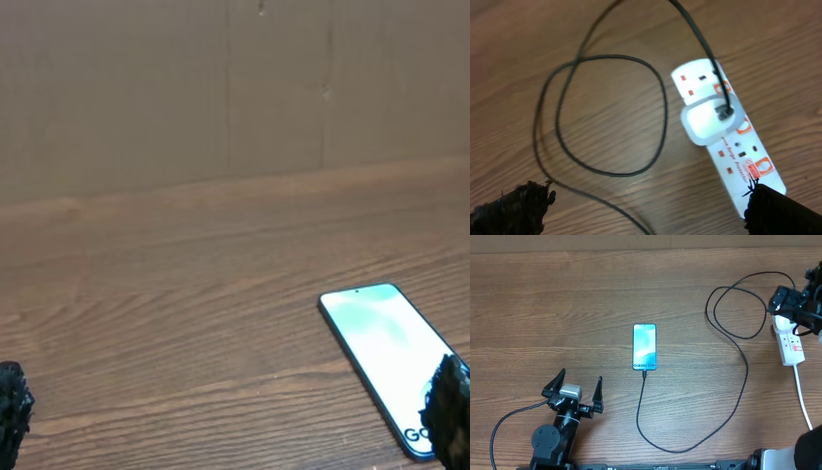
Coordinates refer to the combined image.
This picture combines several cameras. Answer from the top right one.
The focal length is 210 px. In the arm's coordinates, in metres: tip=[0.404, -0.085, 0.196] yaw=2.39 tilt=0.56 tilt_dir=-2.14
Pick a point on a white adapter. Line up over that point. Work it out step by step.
White adapter: pixel (710, 122)
Spot straight below the gripper: (666, 159)
Gap right in the image ≈ 0.051 m
Gap up in the image ≈ 0.046 m
Image right, in the arm's axes = (cos(yaw), sin(yaw)) = (cos(2.39), sin(2.39)) = (-0.731, 0.683)
Image up, in the arm's axes = (-sin(yaw), cos(yaw)) = (-0.683, -0.731)
Move = gap right × image right + gap up × image up = 0.051 × (-0.731, 0.683) + 0.046 × (-0.683, -0.731) = (-0.069, 0.001) m
Target = tip + move = (0.404, -0.085) + (-0.069, 0.001) = (0.335, -0.084) m
Distance to move = √((-0.069)² + 0.001²) = 0.069 m
Lined up already (within 0.02 m)? 0.069 ≥ 0.02, so no
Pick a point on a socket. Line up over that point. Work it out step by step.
Socket: pixel (737, 151)
Spot straight below the gripper: (666, 159)
Gap right in the image ≈ 0.088 m
Gap up in the image ≈ 0.013 m
Image right, in the arm's axes = (cos(yaw), sin(yaw)) = (cos(2.39), sin(2.39)) = (-0.731, 0.683)
Image up, in the arm's axes = (-sin(yaw), cos(yaw)) = (-0.683, -0.731)
Move = gap right × image right + gap up × image up = 0.088 × (-0.731, 0.683) + 0.013 × (-0.683, -0.731) = (-0.073, 0.051) m
Target = tip + move = (0.404, -0.085) + (-0.073, 0.051) = (0.331, -0.034) m
Distance to move = √((-0.073)² + 0.051²) = 0.089 m
Lined up already (within 0.02 m)? 0.089 ≥ 0.02, so no
